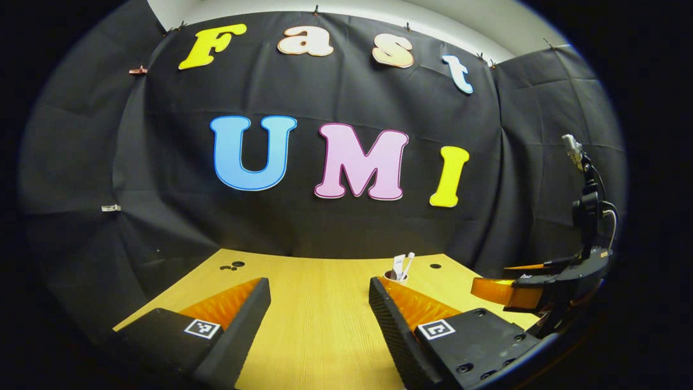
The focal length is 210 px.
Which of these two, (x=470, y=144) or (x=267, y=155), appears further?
(x=470, y=144)

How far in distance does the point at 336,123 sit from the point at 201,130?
539mm

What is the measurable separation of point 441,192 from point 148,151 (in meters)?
1.327

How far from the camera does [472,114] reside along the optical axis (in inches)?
32.00

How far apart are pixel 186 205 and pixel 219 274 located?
0.367 m

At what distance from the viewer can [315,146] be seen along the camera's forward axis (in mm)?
730

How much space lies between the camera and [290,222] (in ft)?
2.547

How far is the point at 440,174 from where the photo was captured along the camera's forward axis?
83.6 centimetres

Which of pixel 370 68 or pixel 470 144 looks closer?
pixel 370 68

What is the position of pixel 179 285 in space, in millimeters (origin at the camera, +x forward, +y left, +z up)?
(424, 511, -338)

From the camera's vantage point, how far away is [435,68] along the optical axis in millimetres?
749

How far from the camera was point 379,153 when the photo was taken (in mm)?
770

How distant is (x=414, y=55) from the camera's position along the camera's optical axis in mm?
726

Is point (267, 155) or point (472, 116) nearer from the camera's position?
point (267, 155)

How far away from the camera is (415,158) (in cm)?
80.4

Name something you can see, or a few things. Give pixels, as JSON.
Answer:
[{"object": "toothbrush", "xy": [407, 263]}]

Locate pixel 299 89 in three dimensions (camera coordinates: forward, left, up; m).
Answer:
(0.669, 0.169, 0.455)

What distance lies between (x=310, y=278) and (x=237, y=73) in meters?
0.949
